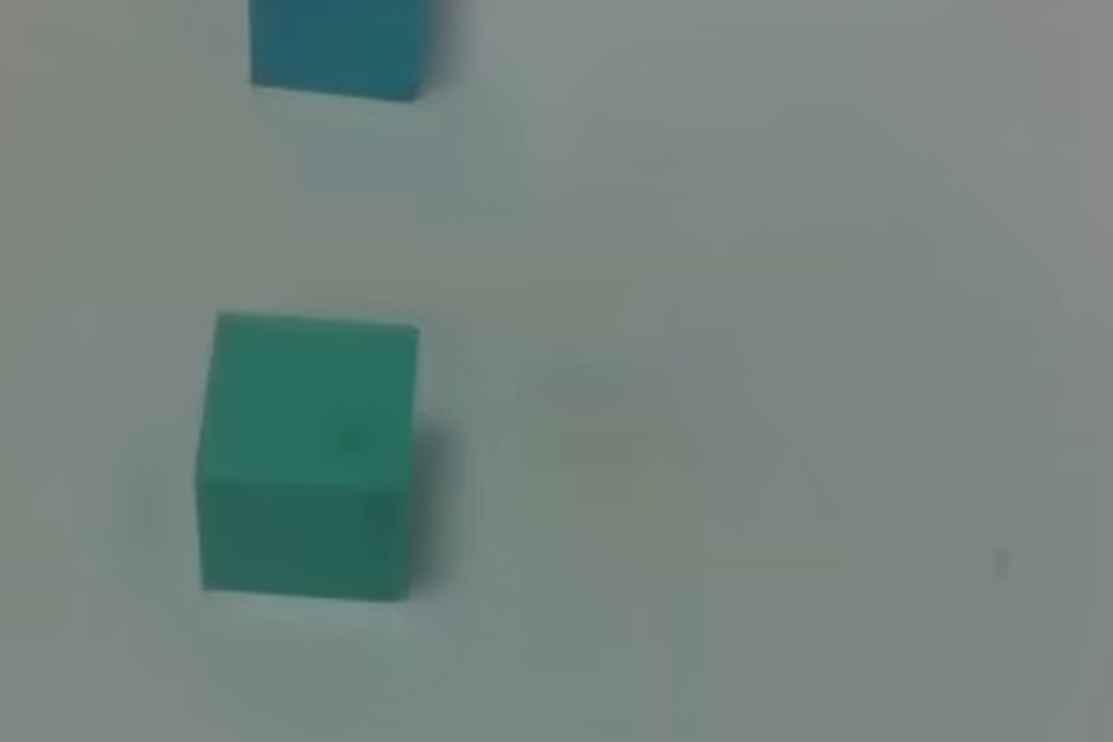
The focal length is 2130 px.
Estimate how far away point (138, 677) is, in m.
0.408
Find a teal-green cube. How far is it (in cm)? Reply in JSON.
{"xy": [313, 397], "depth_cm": 40.5}
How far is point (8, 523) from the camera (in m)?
0.428
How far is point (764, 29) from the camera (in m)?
0.536
